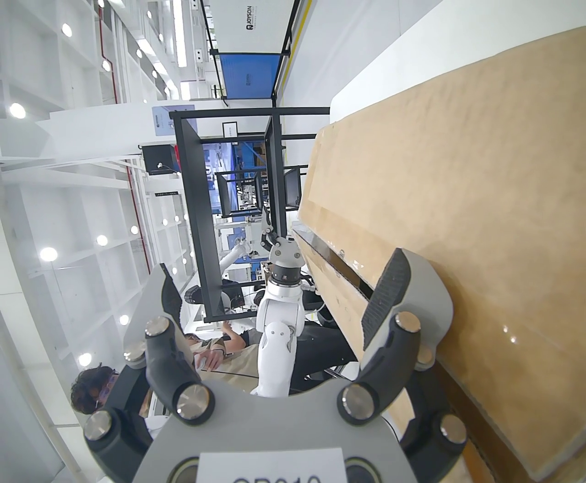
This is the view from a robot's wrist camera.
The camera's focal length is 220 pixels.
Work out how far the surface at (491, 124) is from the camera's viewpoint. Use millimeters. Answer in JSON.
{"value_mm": 81}

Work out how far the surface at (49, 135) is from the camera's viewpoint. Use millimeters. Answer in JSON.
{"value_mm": 3067}

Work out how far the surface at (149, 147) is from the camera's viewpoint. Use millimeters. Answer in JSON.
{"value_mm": 3359}

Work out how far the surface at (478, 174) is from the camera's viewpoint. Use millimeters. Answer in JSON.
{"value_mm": 85}

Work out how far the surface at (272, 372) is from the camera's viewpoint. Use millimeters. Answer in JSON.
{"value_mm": 449}

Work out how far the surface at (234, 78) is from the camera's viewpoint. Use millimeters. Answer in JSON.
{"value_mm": 3129}

